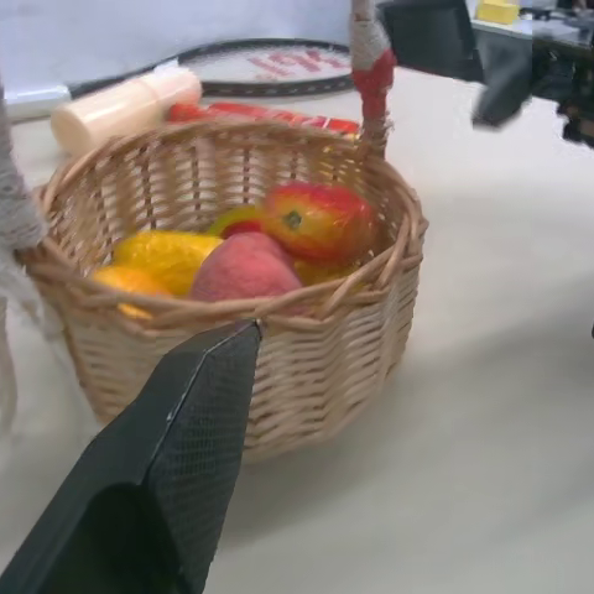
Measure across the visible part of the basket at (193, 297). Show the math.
Real size ≈ 15.9 cm
Edges: (65, 331), (423, 238)
Size in the image = sqrt((423 - 65)^2 + (331 - 238)^2) = 370 px
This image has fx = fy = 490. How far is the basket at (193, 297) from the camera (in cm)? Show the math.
Distance = focal length * real size / size in the image = 490 * 15.9 / 370 = 21.1 cm
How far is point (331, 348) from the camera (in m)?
0.204
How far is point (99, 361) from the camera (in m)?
0.193
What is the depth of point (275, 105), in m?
0.674
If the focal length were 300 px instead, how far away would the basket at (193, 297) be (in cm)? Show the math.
Distance = focal length * real size / size in the image = 300 * 15.9 / 370 = 12.9 cm
